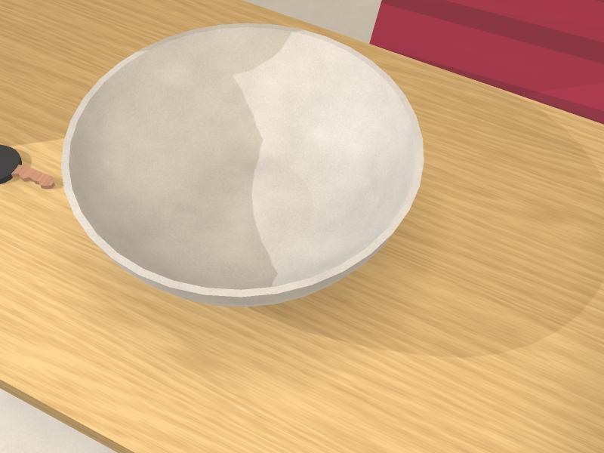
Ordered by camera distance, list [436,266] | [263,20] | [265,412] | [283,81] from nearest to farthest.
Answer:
[265,412]
[436,266]
[283,81]
[263,20]

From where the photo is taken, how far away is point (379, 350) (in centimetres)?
30.1

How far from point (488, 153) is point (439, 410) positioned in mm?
140

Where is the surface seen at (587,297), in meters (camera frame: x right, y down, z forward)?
(0.125, 0.031, 0.317)

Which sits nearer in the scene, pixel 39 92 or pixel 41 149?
pixel 41 149

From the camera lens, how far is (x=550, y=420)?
28.4cm

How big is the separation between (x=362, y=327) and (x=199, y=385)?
0.072 m

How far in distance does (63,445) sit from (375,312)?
13.9 cm

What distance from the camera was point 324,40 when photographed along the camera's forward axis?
33.8 cm

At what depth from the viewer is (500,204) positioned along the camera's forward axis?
346 millimetres

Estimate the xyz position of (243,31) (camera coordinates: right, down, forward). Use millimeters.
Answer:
(-28, -93, 343)

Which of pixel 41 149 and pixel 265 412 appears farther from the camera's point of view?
pixel 41 149

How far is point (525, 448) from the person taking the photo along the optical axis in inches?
10.93

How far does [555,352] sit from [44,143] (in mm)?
261

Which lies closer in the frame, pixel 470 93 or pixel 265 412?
pixel 265 412

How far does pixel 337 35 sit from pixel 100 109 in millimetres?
155

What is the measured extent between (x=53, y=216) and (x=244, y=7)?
174 mm

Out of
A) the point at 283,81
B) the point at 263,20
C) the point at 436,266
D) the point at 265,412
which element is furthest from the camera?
the point at 263,20

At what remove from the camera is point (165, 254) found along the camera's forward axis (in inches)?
12.40

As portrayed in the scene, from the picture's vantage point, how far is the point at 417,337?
304 mm

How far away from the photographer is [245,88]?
0.357 metres

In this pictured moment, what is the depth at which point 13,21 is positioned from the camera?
1.366 feet

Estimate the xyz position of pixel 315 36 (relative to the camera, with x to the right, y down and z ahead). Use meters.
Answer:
(0.007, -0.089, 0.339)
